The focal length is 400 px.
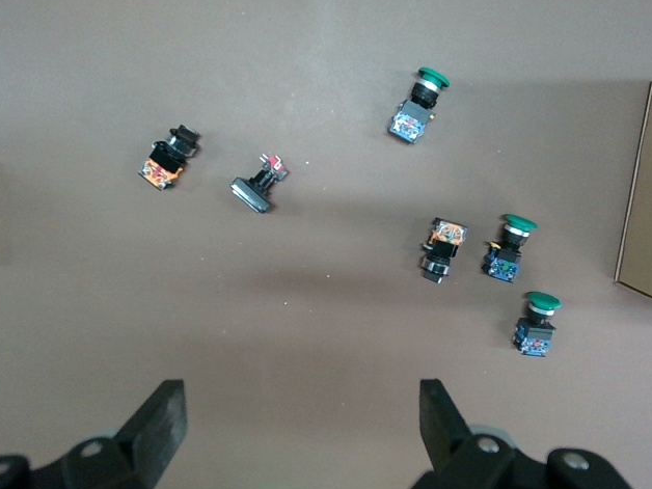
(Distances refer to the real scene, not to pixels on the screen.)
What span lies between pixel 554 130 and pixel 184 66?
0.44m

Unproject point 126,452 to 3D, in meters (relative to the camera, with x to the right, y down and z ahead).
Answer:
(-0.057, 0.060, 0.114)

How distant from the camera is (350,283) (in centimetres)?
52.1

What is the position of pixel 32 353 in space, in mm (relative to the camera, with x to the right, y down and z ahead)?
(-407, 151, 552)

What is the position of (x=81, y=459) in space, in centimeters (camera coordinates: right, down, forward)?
(-6.3, 5.5, 10.2)

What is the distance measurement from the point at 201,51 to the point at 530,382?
1.970 feet

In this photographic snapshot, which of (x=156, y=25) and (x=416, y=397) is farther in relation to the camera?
(x=416, y=397)

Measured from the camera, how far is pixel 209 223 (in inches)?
19.88

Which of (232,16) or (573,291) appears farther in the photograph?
(573,291)

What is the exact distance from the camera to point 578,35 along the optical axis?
44.9cm

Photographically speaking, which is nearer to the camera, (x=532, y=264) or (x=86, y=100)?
(x=86, y=100)

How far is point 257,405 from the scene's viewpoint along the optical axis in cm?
56.7

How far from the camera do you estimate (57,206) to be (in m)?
0.50

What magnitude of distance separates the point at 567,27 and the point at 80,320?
701 mm

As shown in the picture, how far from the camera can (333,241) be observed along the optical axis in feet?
1.67

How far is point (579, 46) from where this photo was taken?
0.45m

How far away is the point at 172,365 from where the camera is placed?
55.4 centimetres

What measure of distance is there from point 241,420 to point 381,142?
1.409 ft

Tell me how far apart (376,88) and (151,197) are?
304 millimetres

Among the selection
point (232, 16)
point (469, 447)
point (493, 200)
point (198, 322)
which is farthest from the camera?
point (198, 322)

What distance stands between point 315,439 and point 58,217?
0.46 m

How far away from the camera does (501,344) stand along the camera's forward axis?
53.9cm

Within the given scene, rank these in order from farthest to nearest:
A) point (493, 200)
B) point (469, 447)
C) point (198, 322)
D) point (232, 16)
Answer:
1. point (198, 322)
2. point (493, 200)
3. point (232, 16)
4. point (469, 447)
